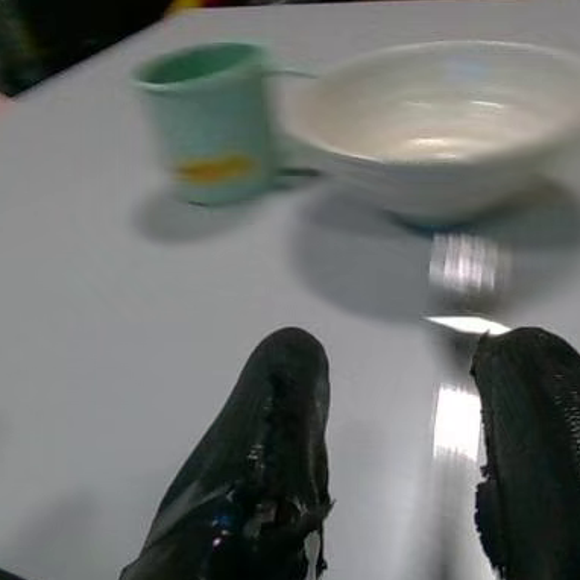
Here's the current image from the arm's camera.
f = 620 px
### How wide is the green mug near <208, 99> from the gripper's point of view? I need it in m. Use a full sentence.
In reality, the green mug near <208, 99> is 0.073 m wide.

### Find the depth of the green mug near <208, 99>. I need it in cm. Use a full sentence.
The green mug near <208, 99> is at a depth of 35.9 cm.

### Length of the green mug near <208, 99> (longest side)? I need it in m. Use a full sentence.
Tip to tip, the green mug near <208, 99> measures about 0.107 m.

